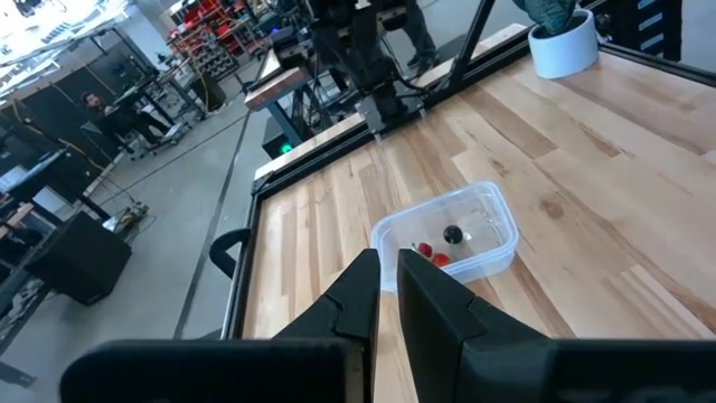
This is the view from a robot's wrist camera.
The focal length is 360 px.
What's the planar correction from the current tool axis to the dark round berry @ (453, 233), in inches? 4.3 to the right, 5.5 down
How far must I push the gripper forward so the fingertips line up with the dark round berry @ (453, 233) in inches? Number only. 13.1
